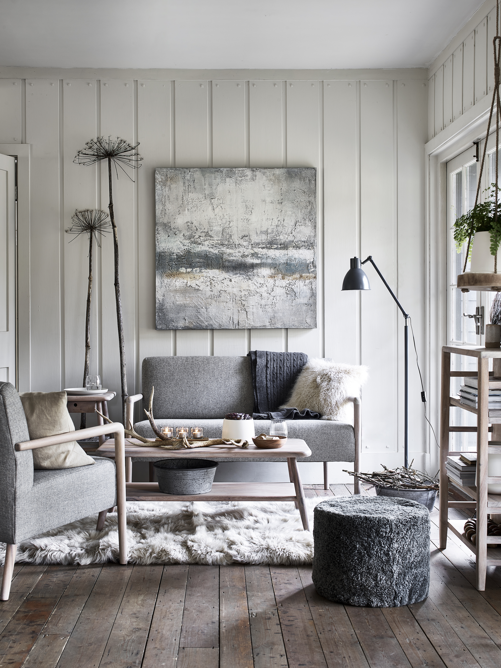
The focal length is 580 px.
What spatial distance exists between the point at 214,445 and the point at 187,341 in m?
1.52

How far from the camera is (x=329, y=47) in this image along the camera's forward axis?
156 inches

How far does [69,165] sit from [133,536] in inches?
109

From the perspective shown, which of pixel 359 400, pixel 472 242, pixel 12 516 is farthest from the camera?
pixel 359 400

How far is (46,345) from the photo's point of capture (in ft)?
14.0

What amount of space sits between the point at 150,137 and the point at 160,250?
2.78 ft

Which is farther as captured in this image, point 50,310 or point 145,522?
point 50,310

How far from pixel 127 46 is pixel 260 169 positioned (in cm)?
123

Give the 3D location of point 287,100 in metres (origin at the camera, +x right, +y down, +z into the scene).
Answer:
(0.28, -1.74, 4.31)

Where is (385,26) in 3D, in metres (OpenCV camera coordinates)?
(0.86, -1.96, 3.69)

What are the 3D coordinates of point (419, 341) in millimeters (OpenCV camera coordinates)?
(1272, 59, 4348)

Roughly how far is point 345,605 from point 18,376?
3015 millimetres

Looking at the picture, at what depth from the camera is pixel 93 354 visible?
4285 millimetres

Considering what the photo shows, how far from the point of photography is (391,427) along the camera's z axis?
4340 mm

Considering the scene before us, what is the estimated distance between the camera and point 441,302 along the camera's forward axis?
4.30m

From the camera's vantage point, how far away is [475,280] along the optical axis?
2426 millimetres

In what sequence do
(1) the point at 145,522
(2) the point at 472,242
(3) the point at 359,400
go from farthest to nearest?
(3) the point at 359,400 → (1) the point at 145,522 → (2) the point at 472,242

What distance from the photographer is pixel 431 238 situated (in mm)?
4309

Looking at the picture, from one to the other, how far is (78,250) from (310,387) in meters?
1.98

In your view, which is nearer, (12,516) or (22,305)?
(12,516)

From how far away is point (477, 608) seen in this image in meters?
2.18

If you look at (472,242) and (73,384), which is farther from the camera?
(73,384)

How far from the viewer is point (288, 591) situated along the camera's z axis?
2328mm
